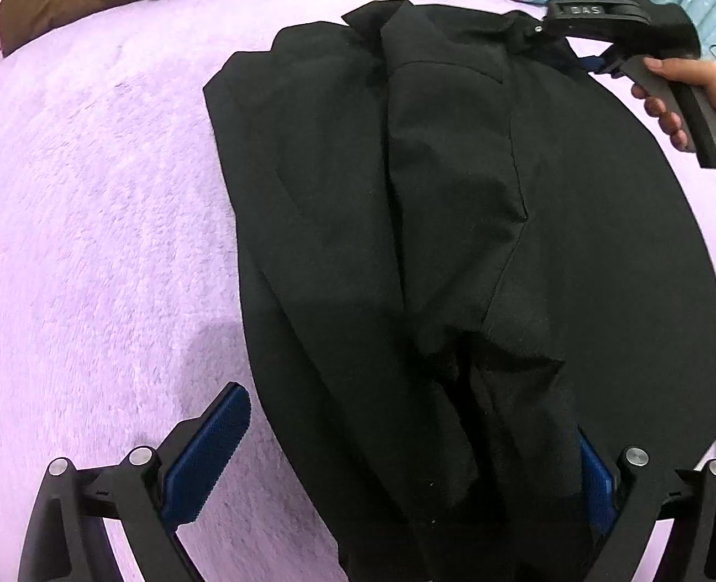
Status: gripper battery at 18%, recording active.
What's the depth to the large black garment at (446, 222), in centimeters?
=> About 11.6 centimeters.
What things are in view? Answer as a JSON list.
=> ["black garment", "light purple fuzzy surface", "gripper jaws with blue pads", "hand holding a gripper device", "brown object in the corner"]
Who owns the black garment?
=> Can't tell from the photo.
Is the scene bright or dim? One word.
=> Bright
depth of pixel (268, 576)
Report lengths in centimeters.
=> Estimated at 10.6 centimeters.
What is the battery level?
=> 18%
